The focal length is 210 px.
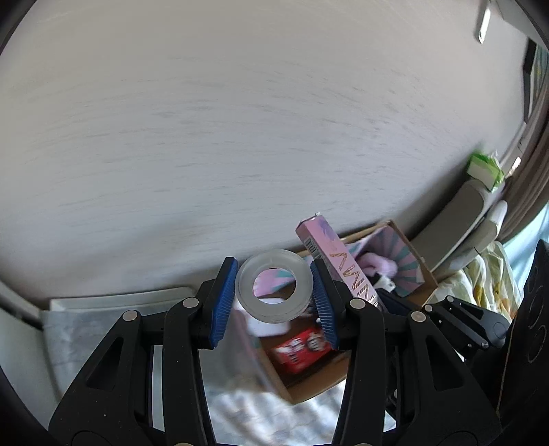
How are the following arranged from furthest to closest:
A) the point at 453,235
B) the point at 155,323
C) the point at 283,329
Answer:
1. the point at 453,235
2. the point at 283,329
3. the point at 155,323

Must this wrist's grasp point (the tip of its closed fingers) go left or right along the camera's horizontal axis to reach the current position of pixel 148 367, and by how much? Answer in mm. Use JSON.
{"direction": "left", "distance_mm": 48}

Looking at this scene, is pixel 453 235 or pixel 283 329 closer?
pixel 283 329

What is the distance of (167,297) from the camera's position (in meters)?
0.29

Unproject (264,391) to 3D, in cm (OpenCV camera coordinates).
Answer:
(-1.4, 25.5, 24.0)

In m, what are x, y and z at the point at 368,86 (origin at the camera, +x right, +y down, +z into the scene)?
(0.085, -0.120, 0.146)

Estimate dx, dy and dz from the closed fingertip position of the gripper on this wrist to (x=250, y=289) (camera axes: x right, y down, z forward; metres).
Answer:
(-0.013, 0.005, -0.013)

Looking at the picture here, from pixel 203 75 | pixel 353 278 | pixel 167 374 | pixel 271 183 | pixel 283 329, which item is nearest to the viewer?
pixel 167 374

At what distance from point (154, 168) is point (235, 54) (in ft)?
0.32

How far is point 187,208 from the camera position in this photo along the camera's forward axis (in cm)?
18.0

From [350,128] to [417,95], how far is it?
0.11 m

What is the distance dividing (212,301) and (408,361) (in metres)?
0.08

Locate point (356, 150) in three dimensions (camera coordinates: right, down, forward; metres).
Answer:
(0.092, -0.077, 0.209)

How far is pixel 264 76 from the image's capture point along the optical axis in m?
0.12

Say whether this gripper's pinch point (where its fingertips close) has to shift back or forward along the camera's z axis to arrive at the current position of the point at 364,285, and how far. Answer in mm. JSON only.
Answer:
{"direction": "forward", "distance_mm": 29}

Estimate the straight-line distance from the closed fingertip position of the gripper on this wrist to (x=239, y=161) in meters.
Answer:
0.09

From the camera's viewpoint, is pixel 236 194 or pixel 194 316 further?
pixel 236 194

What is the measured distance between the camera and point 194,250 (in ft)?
0.76

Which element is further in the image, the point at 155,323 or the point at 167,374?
the point at 155,323

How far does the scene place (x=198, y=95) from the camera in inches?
4.31

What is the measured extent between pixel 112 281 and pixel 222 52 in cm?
28.5

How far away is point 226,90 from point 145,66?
55 mm

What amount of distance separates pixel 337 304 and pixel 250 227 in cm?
16.9

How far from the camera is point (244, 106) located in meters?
0.13

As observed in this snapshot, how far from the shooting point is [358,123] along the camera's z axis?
17.8cm

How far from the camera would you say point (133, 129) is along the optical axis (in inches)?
4.16

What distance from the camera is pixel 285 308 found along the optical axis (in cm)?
11.2
